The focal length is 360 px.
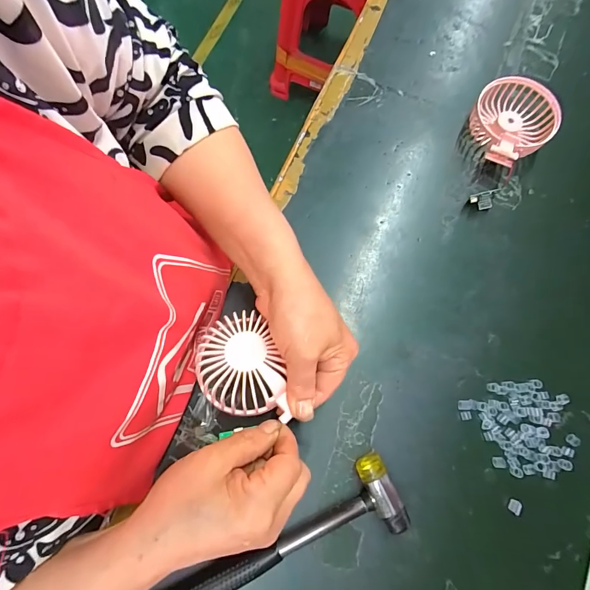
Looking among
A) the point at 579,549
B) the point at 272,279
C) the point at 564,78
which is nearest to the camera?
the point at 272,279

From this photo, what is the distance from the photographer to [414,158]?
414 mm

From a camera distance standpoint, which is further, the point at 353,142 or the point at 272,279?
the point at 353,142

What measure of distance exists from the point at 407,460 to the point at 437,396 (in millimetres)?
66

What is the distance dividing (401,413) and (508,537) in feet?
0.440

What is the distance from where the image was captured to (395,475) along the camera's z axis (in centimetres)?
33.1

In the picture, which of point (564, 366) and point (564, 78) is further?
point (564, 78)

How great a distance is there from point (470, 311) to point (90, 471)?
357mm

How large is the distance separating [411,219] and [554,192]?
0.553ft

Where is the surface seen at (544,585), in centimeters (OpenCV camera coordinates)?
(21.1, 24.5, 30.3)

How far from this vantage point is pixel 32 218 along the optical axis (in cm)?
16.9

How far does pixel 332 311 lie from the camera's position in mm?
284

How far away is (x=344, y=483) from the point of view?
0.328 metres

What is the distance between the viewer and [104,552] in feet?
0.729

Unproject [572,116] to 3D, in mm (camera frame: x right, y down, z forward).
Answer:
(338, -217, 436)

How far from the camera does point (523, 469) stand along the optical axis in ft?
1.066

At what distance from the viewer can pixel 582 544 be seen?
0.310m

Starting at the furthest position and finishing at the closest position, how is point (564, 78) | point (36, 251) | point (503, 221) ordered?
point (564, 78) → point (503, 221) → point (36, 251)

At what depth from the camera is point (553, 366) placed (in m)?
0.347

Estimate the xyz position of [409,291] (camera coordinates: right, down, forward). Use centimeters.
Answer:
(12.1, -0.4, 37.7)

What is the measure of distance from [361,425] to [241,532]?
0.159m

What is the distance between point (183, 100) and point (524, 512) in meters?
0.449

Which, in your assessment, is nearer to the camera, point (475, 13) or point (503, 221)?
point (503, 221)
